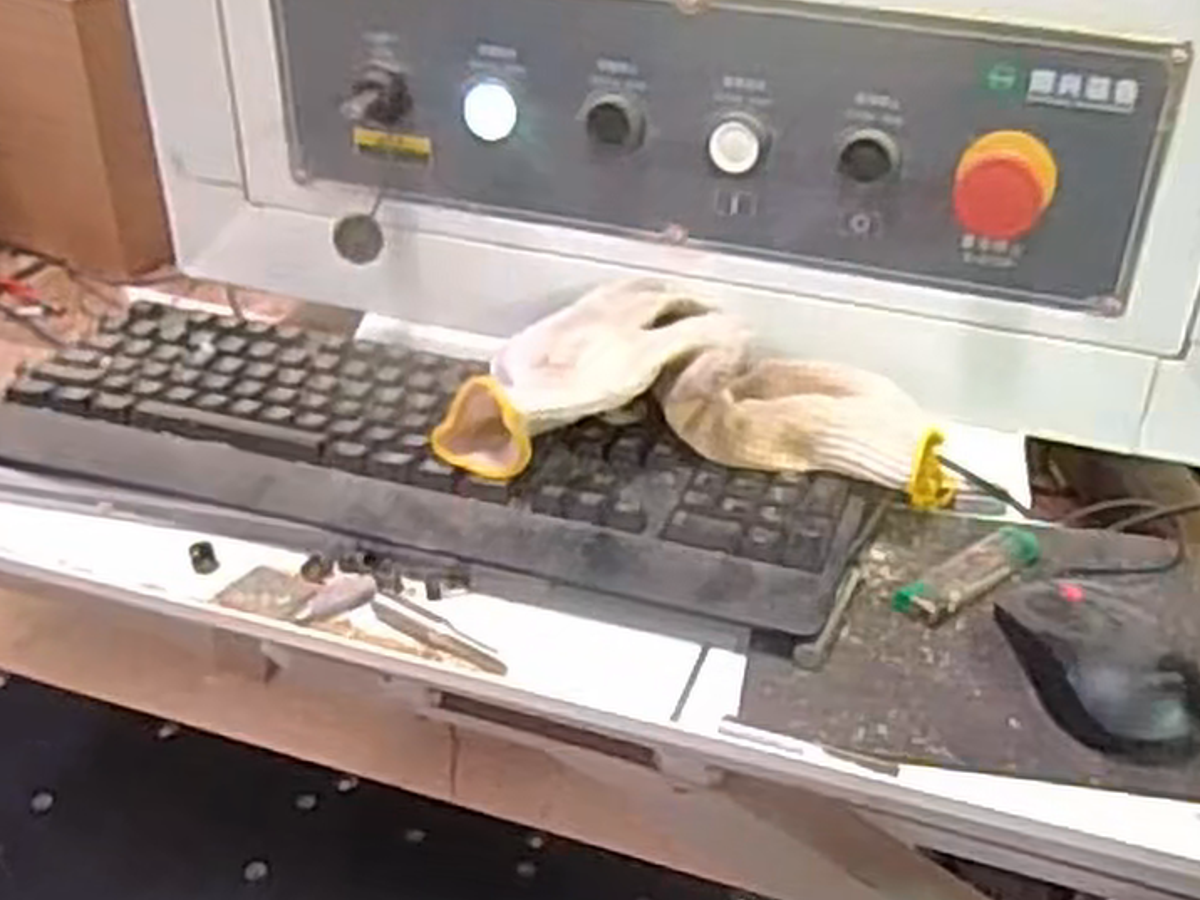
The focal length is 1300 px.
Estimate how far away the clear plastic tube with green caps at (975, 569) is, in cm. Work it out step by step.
Endpoints: (903, 614), (1036, 532)
Actual size ≈ 7.4 cm
Size in pixels = √((1036 - 903)² + (614 - 532)²) = 156 px
Distance from the camera = focal length × actual size / size in pixels = 1300 × 7.4 / 156 = 61.7 cm
